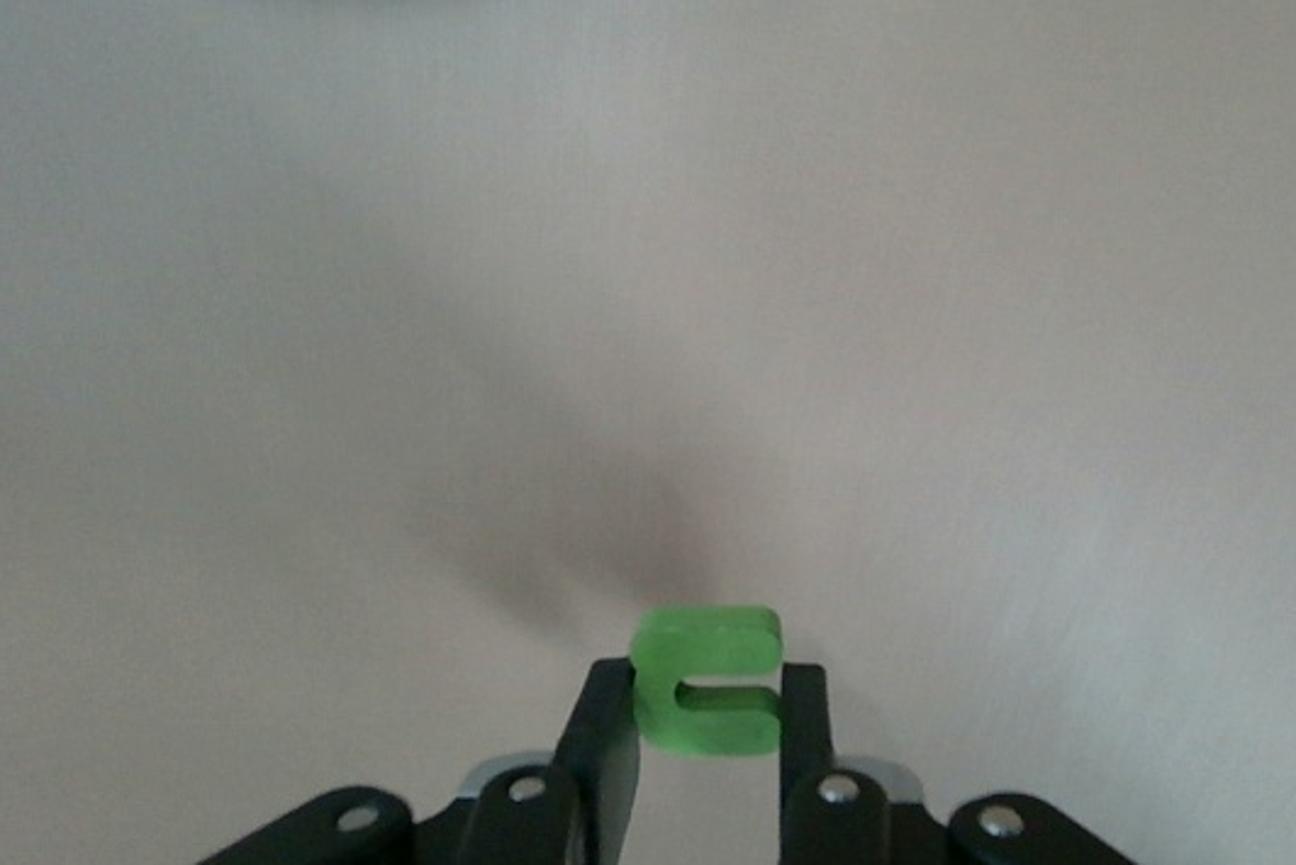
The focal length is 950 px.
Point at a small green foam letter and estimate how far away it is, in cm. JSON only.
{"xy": [658, 676], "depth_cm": 14.8}
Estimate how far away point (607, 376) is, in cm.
18.7
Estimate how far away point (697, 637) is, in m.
0.15
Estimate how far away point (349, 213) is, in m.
0.18
